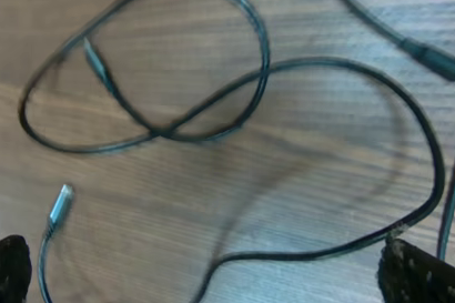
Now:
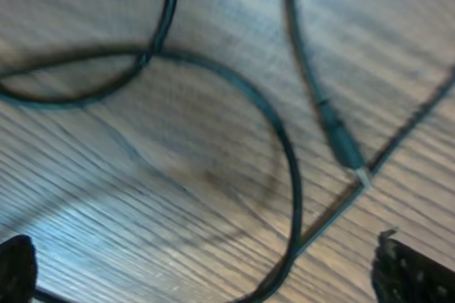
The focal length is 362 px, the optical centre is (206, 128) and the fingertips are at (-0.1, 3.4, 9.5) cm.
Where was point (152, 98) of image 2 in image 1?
[281, 100]
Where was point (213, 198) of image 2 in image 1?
[360, 154]
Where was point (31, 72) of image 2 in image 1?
[198, 118]
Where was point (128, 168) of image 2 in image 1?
[286, 156]
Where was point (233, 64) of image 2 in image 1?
[323, 52]
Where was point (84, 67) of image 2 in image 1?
[229, 100]
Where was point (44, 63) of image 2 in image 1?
[199, 109]
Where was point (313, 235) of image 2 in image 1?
out of view
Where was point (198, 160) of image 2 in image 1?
[332, 129]
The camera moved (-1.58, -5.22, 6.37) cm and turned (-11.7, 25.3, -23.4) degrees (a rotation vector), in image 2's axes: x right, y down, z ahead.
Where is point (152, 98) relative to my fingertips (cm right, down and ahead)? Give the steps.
Same point in image 1: (281, 100)
Lens distortion: small
With the camera's turn undone = (281, 100) rotated by (11.7, -25.3, 23.4) degrees = (143, 25)
Disparity in y = 25 - 98 = -73 px
Pixels from centre = 25 - 128 = -103 px
Depth = (focal length · move down - pixels from centre · move ahead) / disparity = (362 · (-5.22) - (-103) · 6.37) / (-73) = (-1889.64 - (-656.11)) / (-73) = -1233.53 / (-73) = 16.9 cm
Right of the camera = (x - centre x) · depth / focal length = (152 - 206) · 16.9 / 362 = -2.5 cm
Down from the camera = (y - centre y) · depth / focal length = (98 - 128) · 16.9 / 362 = -1.4 cm
From the fingertips = (right, down, depth) - fingertips = (-2.5, -1.4, 16.9) - (-0.1, 3.4, 9.5) = (-2.4, -4.8, 7.4) cm
Between the fingers? no
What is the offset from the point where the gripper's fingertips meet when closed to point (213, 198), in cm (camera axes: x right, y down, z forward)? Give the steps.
Same point in image 1: (360, 154)
Lens distortion: small
With the camera's turn undone = (360, 154) rotated by (11.7, -25.3, 23.4) degrees = (189, 105)
Disparity in y = 105 - 198 = -93 px
Pixels from centre = 105 - 128 = -23 px
Depth = (focal length · move down - pixels from centre · move ahead) / disparity = (362 · (-5.22) - (-23) · 6.37) / (-93) = (-1889.64 - (-146.51)) / (-93) = -1743.13 / (-93) = 18.7 cm
Right of the camera = (x - centre x) · depth / focal length = (213 - 206) · 18.7 / 362 = 0.4 cm
Down from the camera = (y - centre y) · depth / focal length = (198 - 128) · 18.7 / 362 = 3.6 cm
From the fingertips = (right, down, depth) - fingertips = (0.4, 3.6, 18.7) - (-0.1, 3.4, 9.5) = (0.5, 0.2, 9.2) cm
Between the fingers? no
